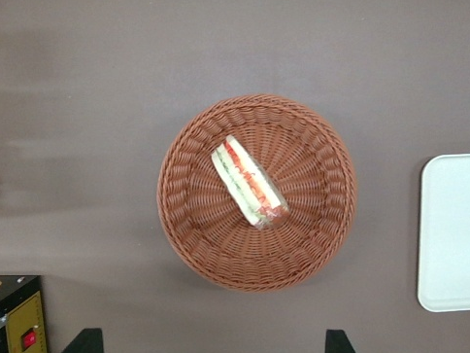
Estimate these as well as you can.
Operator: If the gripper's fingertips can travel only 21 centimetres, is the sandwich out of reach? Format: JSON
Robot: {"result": true}
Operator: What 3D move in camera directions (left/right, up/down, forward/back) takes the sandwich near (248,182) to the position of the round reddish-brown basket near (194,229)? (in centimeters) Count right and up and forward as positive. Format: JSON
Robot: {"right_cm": -8.5, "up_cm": -6.6, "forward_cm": 10.0}
